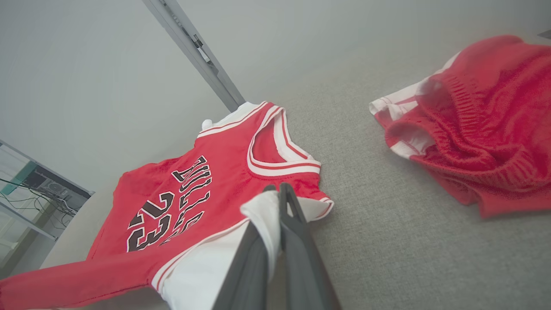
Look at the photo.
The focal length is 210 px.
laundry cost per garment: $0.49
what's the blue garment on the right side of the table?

it's red and white, not blue

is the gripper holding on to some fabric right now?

yes, it looks that way

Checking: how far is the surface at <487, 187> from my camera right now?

13.5 centimetres

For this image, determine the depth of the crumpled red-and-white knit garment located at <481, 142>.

14.6 centimetres

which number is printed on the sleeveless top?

23

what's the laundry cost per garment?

$0.49

